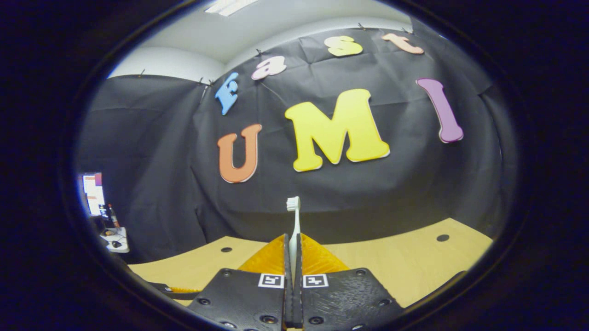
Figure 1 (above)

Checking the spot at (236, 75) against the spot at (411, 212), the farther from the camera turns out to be the spot at (236, 75).
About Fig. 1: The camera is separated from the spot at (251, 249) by 496 mm.
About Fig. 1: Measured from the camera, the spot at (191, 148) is 883 mm away.
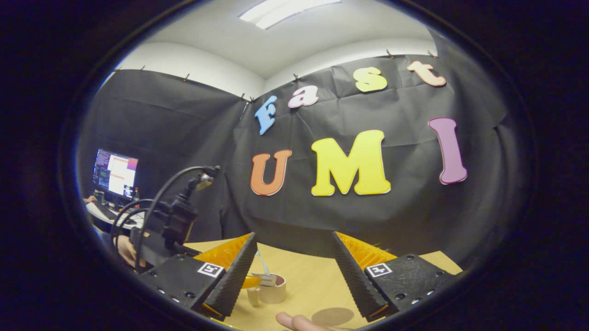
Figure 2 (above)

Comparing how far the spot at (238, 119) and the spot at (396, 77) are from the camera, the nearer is the spot at (396, 77).
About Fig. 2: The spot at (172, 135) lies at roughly 840 mm from the camera.
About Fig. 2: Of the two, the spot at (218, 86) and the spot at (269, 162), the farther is the spot at (218, 86).
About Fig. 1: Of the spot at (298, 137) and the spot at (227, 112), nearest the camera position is the spot at (298, 137).
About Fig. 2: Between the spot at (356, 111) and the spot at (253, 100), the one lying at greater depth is the spot at (253, 100).
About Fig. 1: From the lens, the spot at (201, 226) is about 787 mm away.
